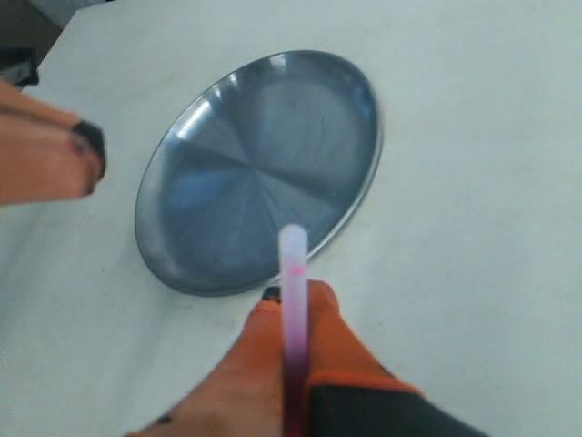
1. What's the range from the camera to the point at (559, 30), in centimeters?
35.5
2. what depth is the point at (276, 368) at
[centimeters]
7.8
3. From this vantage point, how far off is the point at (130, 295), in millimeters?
435
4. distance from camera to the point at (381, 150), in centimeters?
37.5
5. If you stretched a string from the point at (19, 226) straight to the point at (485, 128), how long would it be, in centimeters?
57.2
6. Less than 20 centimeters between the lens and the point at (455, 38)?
No
